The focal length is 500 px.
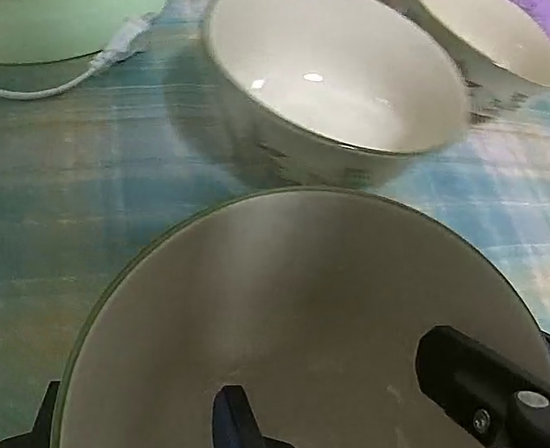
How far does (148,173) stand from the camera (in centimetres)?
23.9

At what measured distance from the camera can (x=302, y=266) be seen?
0.135m

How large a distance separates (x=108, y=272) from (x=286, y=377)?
0.333ft

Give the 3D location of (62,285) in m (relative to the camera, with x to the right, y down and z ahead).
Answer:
(-0.089, 0.026, 0.195)

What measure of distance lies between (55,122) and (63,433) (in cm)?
20.6

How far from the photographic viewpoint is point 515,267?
10.61 inches

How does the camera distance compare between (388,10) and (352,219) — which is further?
(388,10)

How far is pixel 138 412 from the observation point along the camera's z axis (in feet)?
0.338

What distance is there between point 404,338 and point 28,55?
0.850 feet

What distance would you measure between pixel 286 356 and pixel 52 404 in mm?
70

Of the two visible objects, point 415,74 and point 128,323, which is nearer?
point 128,323

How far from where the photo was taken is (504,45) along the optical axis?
33.4cm

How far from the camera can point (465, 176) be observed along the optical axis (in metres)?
0.300

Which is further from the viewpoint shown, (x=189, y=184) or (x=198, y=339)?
(x=189, y=184)

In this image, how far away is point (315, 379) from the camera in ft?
0.468

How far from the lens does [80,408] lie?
84 millimetres

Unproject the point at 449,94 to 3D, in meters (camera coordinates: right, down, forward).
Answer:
(0.088, -0.063, 0.230)

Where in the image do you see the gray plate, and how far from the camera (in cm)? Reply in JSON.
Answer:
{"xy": [300, 350], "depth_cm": 14.1}
